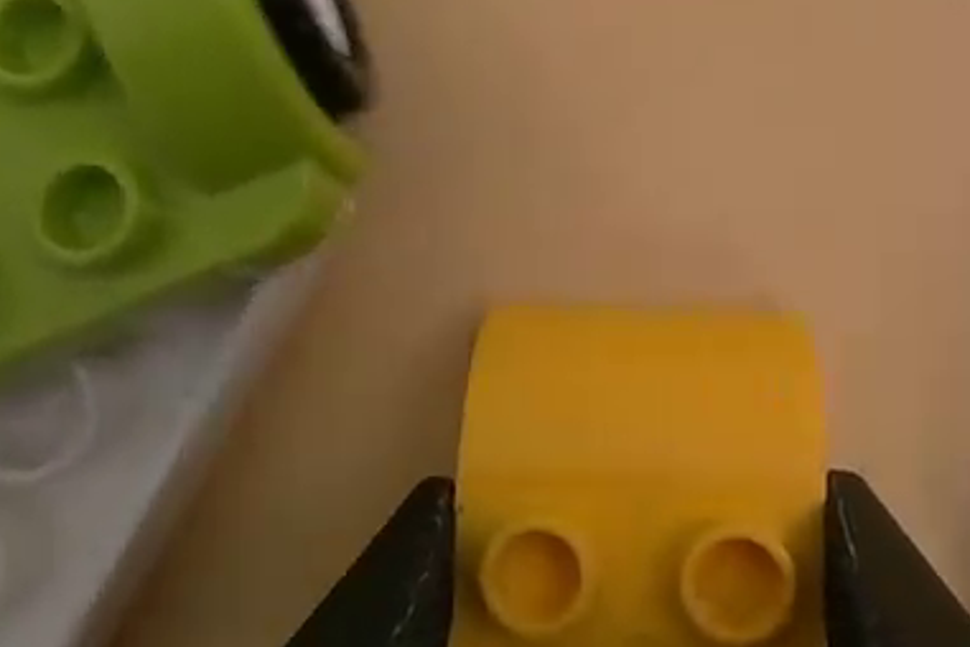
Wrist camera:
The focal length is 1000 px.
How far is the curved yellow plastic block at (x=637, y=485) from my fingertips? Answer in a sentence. Distance from the claw tips to the curved yellow plastic block at (x=637, y=485) is estimated at 0.5 inches.
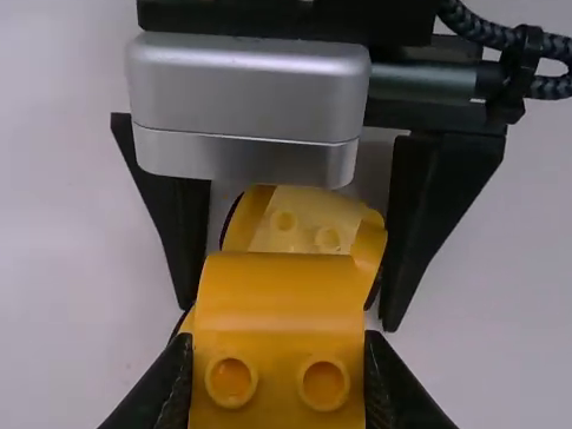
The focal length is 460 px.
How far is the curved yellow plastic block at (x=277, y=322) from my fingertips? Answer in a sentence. Distance from the claw tips to the curved yellow plastic block at (x=277, y=322) is estimated at 0.5 inches.
